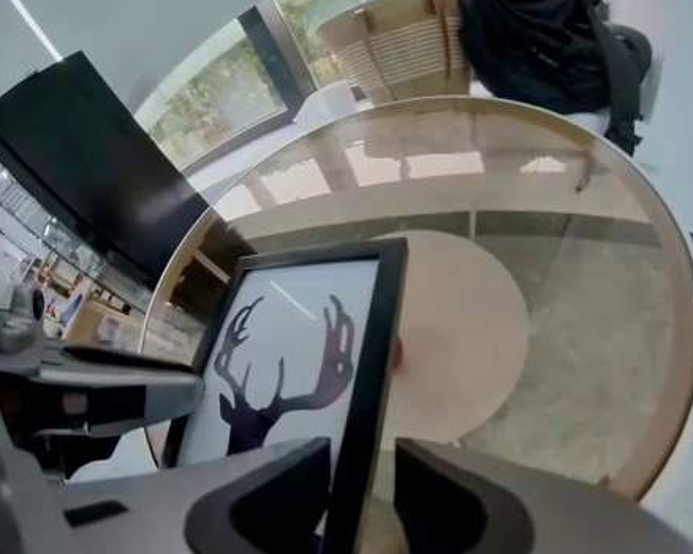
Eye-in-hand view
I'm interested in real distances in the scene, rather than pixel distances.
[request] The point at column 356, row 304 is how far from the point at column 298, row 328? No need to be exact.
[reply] A straight line from the point at column 298, row 328 to the point at column 356, row 304 would be 0.04 metres long.
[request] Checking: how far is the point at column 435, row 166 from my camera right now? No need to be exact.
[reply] From the lens, the point at column 435, row 166 is about 0.41 metres away.
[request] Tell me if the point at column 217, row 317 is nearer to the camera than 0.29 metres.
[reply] yes
